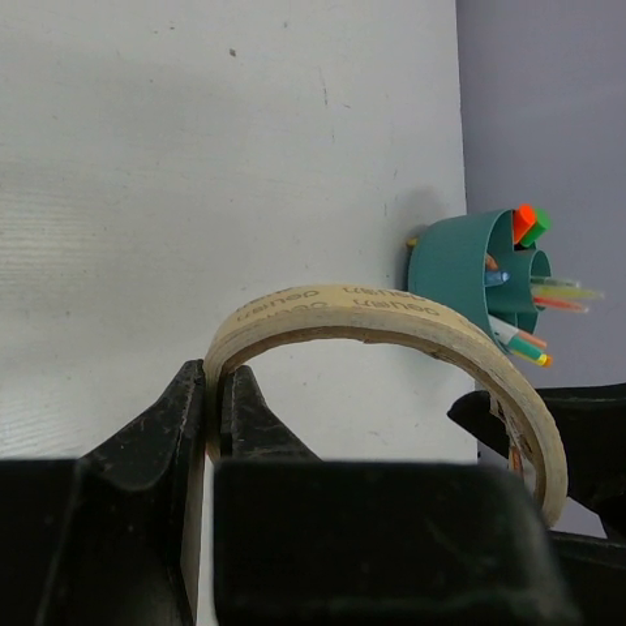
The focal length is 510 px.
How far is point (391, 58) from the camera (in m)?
0.54
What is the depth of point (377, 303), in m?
0.13
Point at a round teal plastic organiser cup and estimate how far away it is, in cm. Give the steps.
Pixel: (446, 273)
Endpoints: (426, 229), (531, 295)
Size in the image = √((531 − 426)² + (295 − 229)²) = 124 px
True size ≈ 11.9 cm
Depth = focal length × true size ÷ size in the image = 510 × 11.9 ÷ 124 = 48.9 cm
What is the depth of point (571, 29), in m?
0.60
